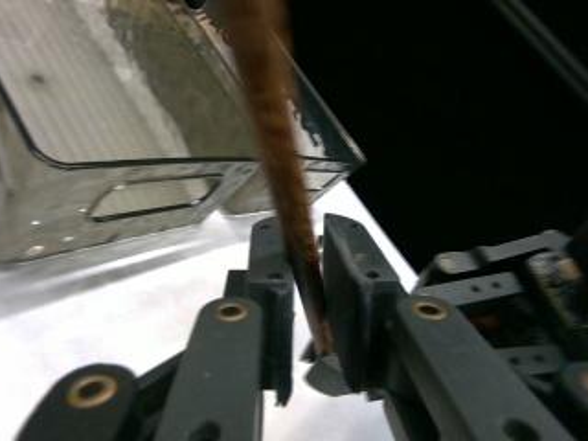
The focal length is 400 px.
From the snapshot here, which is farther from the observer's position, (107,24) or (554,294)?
(107,24)

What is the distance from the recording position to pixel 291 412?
25.3cm

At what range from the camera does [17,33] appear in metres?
0.270

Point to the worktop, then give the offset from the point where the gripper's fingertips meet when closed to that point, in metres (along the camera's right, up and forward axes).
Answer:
(111, 304), offset (-0.100, -0.037, 0.093)

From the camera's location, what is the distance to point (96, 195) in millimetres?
170

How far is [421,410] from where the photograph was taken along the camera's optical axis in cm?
6.9

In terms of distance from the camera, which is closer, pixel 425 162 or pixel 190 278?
pixel 190 278

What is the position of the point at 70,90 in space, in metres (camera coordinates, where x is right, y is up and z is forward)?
(-0.160, 0.093, 0.275)

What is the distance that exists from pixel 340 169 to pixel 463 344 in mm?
324

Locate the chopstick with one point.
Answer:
[278, 157]

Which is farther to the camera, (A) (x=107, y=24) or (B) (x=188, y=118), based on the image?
(A) (x=107, y=24)

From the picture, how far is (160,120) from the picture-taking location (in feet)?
1.047

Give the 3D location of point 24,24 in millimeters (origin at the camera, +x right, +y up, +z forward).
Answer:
(-198, 144, 280)

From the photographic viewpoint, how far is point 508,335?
0.169 meters

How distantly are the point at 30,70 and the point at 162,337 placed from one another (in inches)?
7.91

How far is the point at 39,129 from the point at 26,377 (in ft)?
0.491

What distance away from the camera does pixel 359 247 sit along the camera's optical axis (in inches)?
3.47

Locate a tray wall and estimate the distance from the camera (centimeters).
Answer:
[67,208], 16.5 centimeters

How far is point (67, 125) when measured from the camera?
25.3cm

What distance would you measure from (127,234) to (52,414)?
19.3cm
